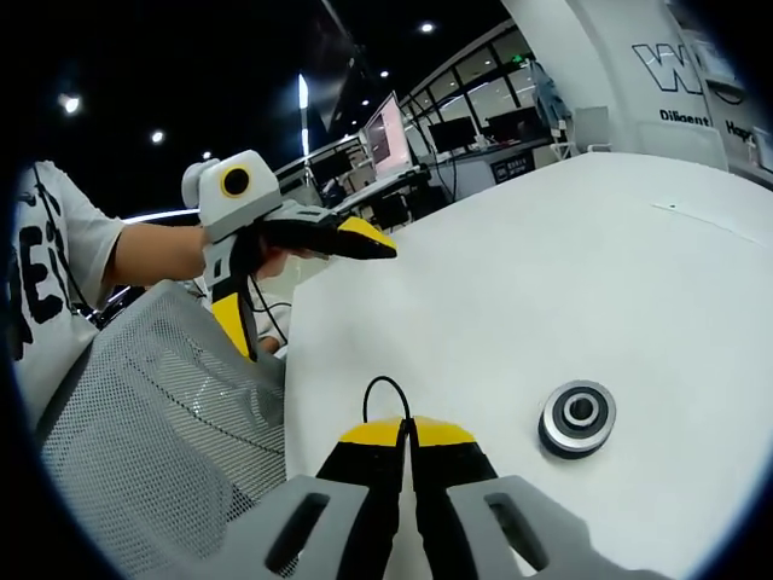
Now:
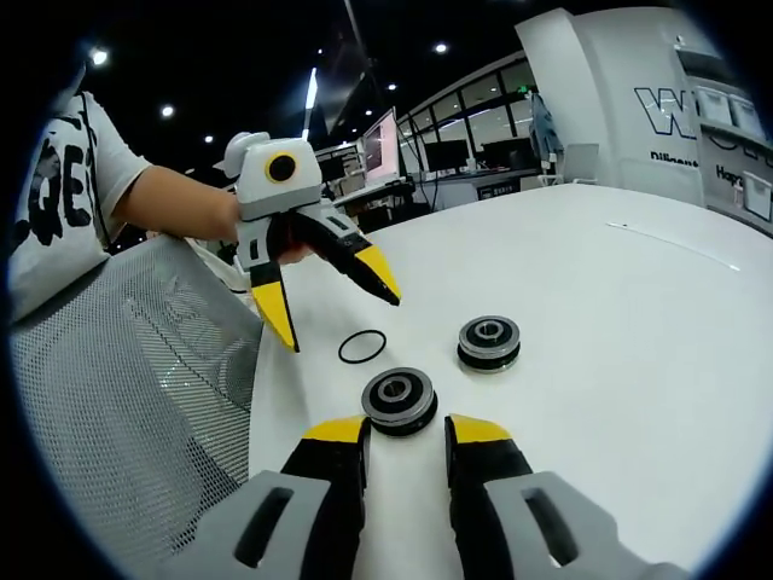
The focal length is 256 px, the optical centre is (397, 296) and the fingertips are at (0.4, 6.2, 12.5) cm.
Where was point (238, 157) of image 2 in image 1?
[194, 186]
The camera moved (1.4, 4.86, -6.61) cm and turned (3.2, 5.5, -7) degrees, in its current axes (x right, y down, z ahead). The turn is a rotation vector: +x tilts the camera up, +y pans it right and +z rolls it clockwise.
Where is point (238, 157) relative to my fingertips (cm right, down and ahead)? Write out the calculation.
Match in image 1: (194, 186)
Lens distortion: large, but it mostly cancels out here
With the camera's turn undone = (194, 186) rotated by (-3.2, -5.5, 7) degrees = (172, 168)
Disparity in x = 172 - 238 = -66 px
Pixels from centre = 172 - 397 = -225 px
Depth = (focal length * move right - pixels from centre * move ahead) / disparity = (256 * 1.4 - (-225) * (-6.61)) / (-66) = (358.4 - 1487.25) / (-66) = -1128.85 / (-66) = 17.1 cm
Right of the camera: about -14.1 cm
Down from the camera: about -12.3 cm
From the fingertips = (right, down, depth) - fingertips = (-14.1, -12.3, 17.1) - (0.4, 6.2, 12.5) = (-14.5, -18.5, 4.6) cm
Would closing now pinch that exact spot? no
